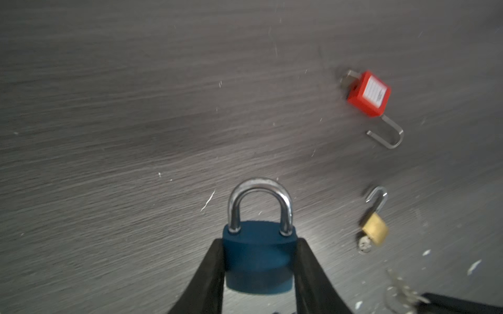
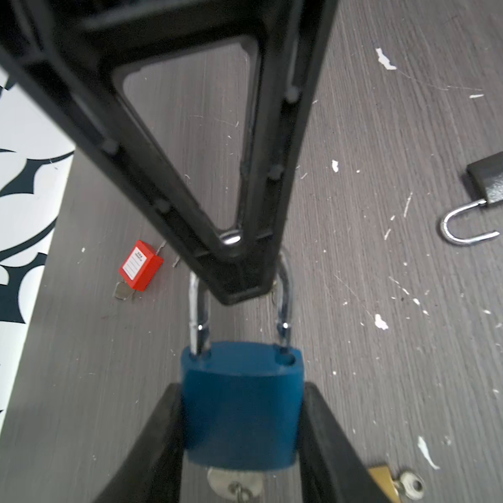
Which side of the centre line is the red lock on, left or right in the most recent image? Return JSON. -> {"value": "left"}
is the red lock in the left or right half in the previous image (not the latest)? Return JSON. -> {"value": "right"}
